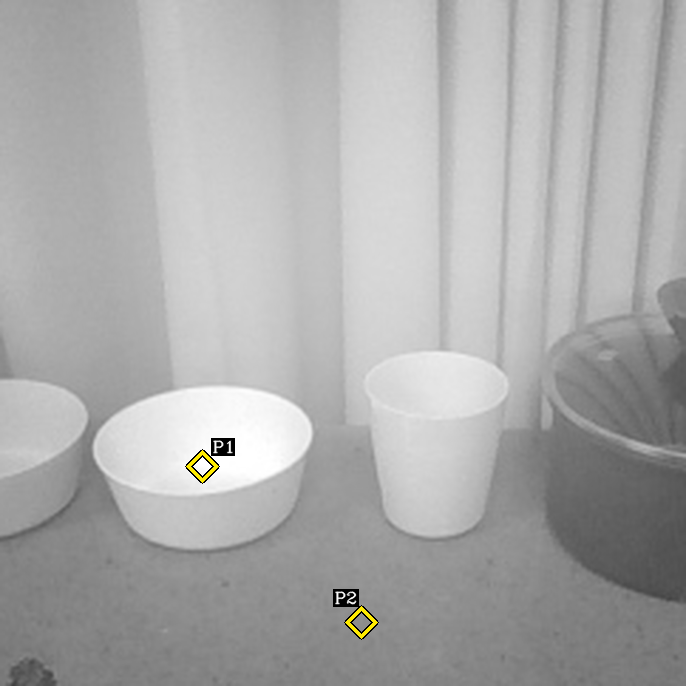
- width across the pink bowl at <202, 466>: 11 centimetres
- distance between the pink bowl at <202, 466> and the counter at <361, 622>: 17 centimetres
